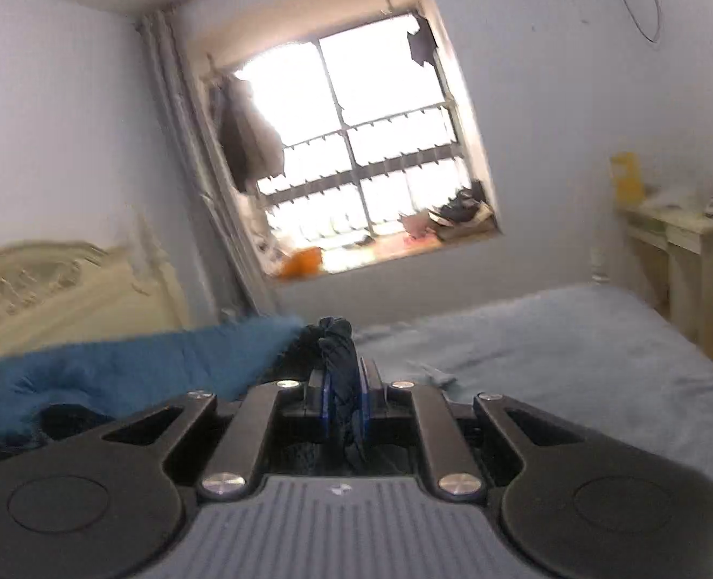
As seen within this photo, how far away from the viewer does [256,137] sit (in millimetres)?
2764

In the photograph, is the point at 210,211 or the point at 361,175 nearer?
the point at 210,211

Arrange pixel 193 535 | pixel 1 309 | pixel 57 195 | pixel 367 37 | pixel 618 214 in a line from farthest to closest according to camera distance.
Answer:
pixel 367 37, pixel 618 214, pixel 57 195, pixel 1 309, pixel 193 535

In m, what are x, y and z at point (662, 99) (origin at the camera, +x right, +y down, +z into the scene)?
(1.926, -1.167, 1.773)

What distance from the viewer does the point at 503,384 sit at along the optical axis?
3.697 ft

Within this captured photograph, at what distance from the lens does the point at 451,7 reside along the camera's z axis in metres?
1.98

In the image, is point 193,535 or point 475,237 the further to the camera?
point 475,237

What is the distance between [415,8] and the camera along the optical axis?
2559 mm

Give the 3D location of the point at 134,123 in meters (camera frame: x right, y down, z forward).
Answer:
(-1.407, -1.060, 2.131)

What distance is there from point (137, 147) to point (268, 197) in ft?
4.09

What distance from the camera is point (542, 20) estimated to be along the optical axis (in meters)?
1.86

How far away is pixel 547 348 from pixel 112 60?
2.88 metres

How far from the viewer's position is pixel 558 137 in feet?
6.75

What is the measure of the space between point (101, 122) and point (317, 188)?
181.2cm

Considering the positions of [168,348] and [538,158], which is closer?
[168,348]

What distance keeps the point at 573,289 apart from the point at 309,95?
2.48 m

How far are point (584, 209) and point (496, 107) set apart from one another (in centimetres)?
80.5

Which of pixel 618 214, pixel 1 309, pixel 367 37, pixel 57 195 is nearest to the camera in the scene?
pixel 1 309

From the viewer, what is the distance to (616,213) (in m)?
2.07

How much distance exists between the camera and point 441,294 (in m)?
2.52

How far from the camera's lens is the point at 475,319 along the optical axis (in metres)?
1.63

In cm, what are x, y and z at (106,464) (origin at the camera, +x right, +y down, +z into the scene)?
(-4.6, 3.3, 5.9)

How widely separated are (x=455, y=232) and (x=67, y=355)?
7.601ft
